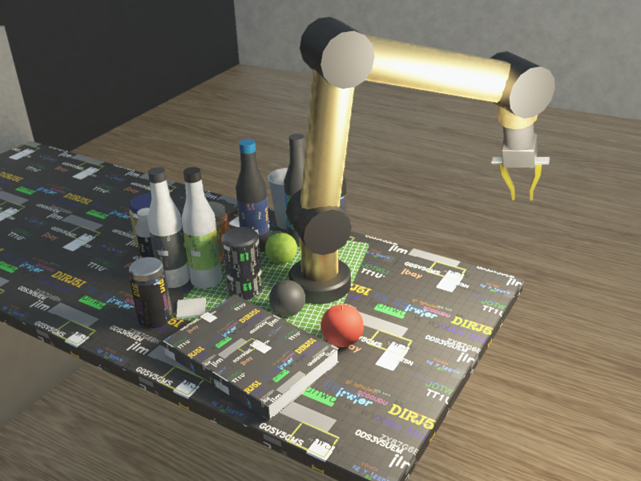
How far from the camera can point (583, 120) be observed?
407.9cm

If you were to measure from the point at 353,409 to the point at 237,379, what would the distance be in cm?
18.1

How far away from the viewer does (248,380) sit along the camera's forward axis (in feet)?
3.47

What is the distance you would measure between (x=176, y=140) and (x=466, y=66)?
10.037ft

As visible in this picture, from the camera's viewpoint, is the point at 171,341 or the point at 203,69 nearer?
the point at 171,341

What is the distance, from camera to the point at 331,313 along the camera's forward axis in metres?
1.14

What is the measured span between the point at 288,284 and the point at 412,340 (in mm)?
232

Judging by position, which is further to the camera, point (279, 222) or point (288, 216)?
point (279, 222)

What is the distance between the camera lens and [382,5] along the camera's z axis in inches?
175.56

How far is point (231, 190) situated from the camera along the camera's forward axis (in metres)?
3.44

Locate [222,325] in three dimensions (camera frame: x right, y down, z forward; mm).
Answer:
(-165, 144, 1174)

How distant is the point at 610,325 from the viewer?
2.47 meters

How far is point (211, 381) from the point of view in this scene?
1.09 metres

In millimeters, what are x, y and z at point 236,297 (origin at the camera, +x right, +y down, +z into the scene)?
(-149, 102, 1241)

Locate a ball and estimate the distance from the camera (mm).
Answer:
(287,298), 1199 mm

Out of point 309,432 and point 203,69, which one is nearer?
point 309,432

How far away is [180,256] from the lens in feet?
4.27

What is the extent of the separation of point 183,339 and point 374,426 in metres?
0.35
